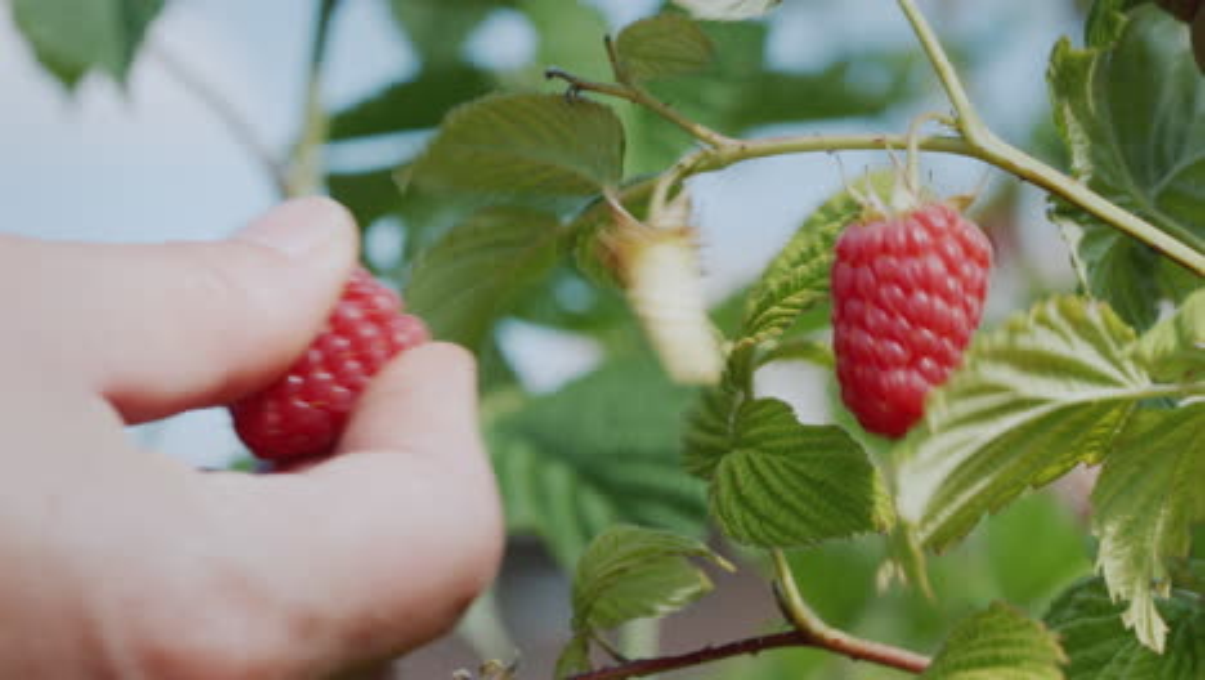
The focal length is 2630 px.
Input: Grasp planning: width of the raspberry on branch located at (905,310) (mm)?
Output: 16
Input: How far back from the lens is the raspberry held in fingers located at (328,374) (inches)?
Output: 11.0
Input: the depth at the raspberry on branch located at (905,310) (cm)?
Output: 29.6
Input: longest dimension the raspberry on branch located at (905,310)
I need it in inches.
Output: 1.0
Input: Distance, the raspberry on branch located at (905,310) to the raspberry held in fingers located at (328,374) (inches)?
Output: 2.6
